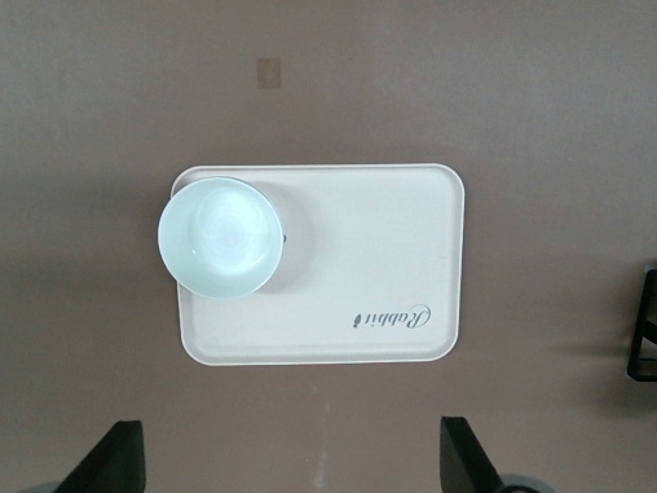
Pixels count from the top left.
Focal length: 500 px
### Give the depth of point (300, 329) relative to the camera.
56.4 cm

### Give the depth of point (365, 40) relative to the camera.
49.9 cm

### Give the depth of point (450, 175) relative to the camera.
53.0 cm

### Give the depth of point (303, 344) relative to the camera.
56.8 cm

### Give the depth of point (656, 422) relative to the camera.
60.5 cm

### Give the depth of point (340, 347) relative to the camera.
57.0 cm

